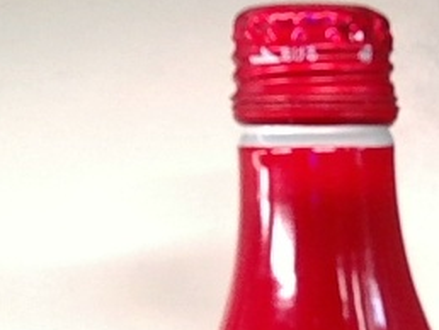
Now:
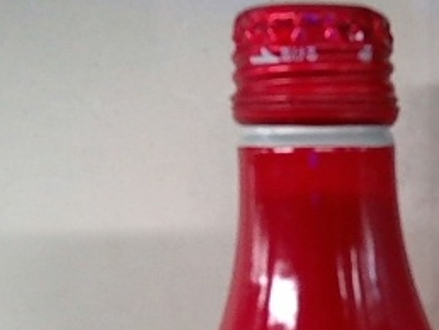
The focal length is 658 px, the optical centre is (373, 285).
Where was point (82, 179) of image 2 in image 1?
hidden
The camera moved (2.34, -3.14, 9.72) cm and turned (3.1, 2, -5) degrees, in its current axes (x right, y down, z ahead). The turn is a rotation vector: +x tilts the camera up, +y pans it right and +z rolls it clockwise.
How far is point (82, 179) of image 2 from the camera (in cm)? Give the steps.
Match in image 1: hidden, so can't triangulate
Depth by eye: about 19.4 cm
